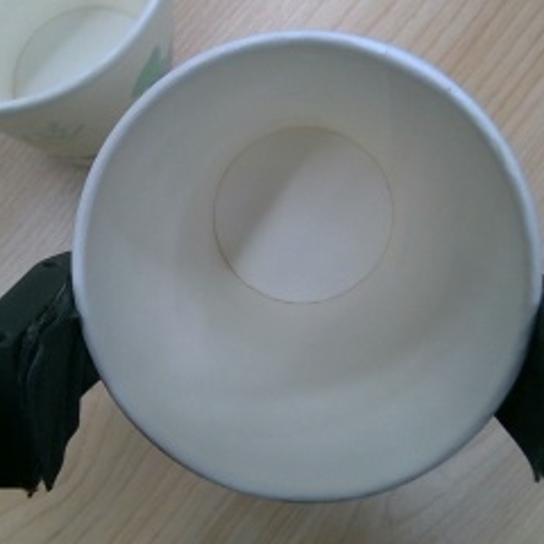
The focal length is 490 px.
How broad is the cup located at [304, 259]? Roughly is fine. Approx. 3 inches
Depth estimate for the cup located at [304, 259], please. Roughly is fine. Approx. 6 inches
